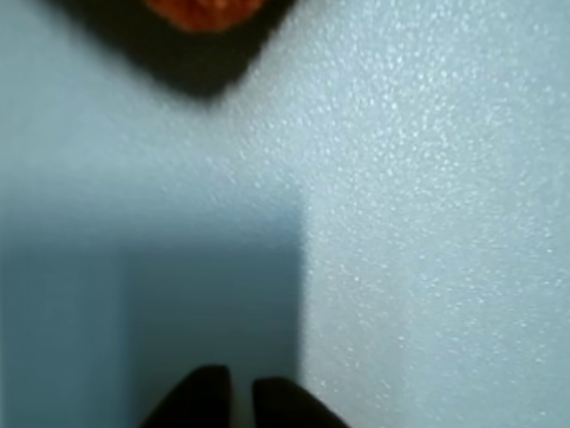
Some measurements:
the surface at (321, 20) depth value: 0.080 m
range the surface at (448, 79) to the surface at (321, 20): 0.023 m
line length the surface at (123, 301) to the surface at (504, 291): 0.065 m
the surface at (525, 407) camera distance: 0.080 m
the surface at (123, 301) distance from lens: 0.081 m
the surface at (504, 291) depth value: 0.080 m
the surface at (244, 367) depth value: 0.081 m
